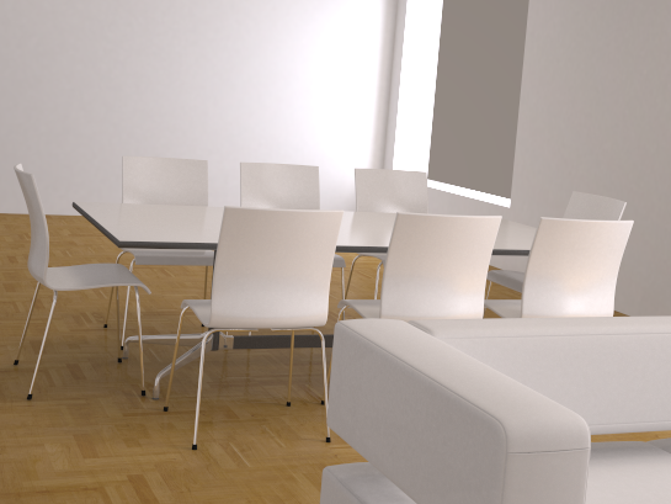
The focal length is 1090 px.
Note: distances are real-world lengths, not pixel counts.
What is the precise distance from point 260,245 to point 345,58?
709 cm

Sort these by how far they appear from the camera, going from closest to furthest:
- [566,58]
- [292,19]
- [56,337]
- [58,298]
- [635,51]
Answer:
[56,337], [58,298], [635,51], [566,58], [292,19]

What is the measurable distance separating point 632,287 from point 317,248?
3896 millimetres

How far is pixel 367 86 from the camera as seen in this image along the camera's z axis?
11062 millimetres

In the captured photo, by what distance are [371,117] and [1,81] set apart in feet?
11.9

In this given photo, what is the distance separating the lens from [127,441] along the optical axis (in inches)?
166

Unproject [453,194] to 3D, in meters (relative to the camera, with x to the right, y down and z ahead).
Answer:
(1.07, -0.53, 9.87)

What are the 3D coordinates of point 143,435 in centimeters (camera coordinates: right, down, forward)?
(-74, 70, 429)

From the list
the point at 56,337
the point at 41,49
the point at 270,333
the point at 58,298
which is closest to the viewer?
the point at 56,337

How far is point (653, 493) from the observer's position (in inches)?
101

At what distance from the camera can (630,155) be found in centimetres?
749

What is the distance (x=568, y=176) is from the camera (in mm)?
8192

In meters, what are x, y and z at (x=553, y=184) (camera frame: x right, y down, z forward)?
(1.68, -0.52, 8.37)

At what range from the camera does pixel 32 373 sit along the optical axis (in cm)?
499

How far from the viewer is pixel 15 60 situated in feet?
32.0

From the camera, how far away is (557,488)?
1934 millimetres

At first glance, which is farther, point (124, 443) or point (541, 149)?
point (541, 149)

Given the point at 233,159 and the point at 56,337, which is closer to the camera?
the point at 56,337

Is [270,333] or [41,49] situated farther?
[41,49]

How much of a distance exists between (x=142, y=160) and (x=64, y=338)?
40.4 inches

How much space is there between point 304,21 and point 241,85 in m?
0.91

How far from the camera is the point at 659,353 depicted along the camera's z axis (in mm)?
2780

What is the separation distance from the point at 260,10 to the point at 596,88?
3.91 m
